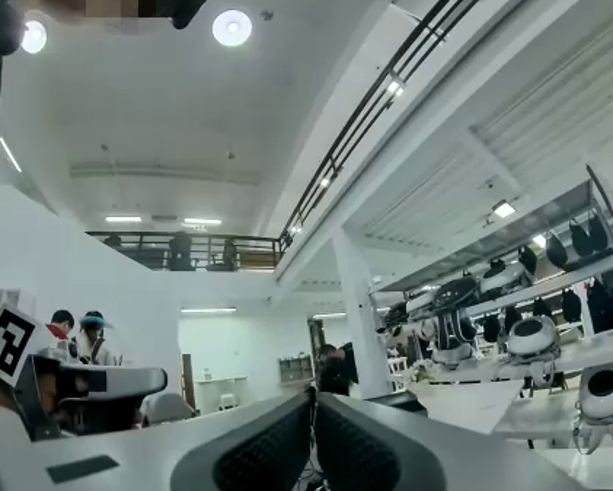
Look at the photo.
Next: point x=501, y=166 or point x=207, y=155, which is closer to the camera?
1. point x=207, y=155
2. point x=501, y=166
2. point x=501, y=166
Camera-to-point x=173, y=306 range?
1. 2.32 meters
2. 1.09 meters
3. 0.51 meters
1. 2.32 meters
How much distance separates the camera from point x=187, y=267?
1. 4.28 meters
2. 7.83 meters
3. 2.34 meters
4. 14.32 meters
1. 4.28 meters
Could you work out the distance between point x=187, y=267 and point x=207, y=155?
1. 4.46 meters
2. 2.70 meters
2. 2.70 meters
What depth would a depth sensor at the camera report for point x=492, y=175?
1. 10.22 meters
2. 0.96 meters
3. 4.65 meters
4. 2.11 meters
4. 2.11 meters
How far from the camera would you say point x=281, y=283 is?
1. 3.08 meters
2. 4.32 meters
2. 4.32 meters
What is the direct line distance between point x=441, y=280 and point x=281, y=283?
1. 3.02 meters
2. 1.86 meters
1. 3.02 meters
